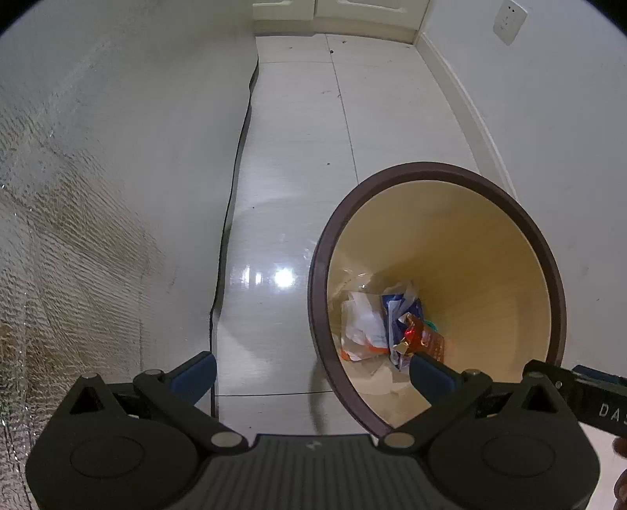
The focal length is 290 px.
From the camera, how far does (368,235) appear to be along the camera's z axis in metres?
0.294

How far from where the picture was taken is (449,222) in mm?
290

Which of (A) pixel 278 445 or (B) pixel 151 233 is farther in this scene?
(B) pixel 151 233

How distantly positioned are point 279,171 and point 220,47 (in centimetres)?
25.8

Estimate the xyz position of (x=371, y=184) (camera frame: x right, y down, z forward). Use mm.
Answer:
(46, -79, 215)

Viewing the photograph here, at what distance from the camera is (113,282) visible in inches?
6.55

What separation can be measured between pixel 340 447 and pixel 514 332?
29.4cm

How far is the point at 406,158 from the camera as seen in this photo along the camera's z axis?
545mm

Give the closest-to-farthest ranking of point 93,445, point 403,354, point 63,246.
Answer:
point 93,445
point 63,246
point 403,354

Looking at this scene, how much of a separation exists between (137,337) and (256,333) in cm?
24.1

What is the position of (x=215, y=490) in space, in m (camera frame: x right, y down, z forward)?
(-0.018, 0.038, 0.042)

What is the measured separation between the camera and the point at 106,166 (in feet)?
0.461

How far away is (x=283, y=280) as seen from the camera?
18.01 inches

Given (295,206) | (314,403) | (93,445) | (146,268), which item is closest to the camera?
(93,445)

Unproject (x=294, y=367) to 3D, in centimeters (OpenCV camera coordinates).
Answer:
(-2.8, 12.2, 42.5)

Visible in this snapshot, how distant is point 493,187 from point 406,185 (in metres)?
0.091

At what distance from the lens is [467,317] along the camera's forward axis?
350mm

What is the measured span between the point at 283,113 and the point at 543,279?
571 mm

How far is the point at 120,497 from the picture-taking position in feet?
0.111

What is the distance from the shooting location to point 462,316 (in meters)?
0.360

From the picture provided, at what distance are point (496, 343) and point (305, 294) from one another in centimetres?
28.5

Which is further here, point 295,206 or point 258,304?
point 295,206

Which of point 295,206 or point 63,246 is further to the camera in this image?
point 295,206
